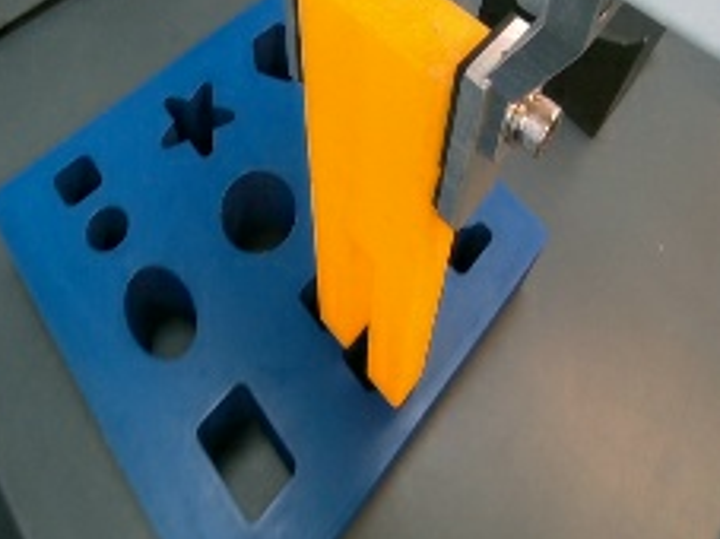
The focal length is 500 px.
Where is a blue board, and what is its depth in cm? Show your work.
Position in the image: (166, 252)
Edge pixels: (54, 149), (400, 442)
Size in pixels = sqrt((400 - 54)**2 + (442 - 149)**2) = 453 px
Actual size ~ 22.7 cm
Distance = focal length * actual size / size in pixels = 500 * 22.7 / 453 = 25.1 cm
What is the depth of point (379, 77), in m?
0.122
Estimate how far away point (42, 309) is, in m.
0.244
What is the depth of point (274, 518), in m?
0.213
